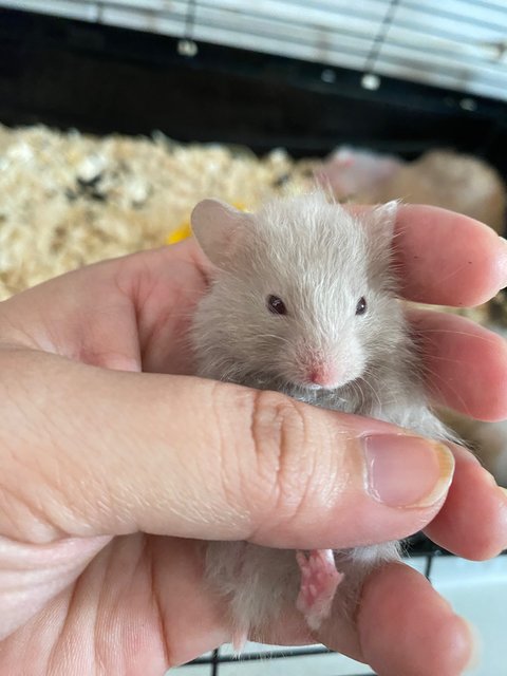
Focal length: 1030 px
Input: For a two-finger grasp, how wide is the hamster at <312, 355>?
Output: 3.3 centimetres
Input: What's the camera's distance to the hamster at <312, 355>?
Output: 14.5 centimetres
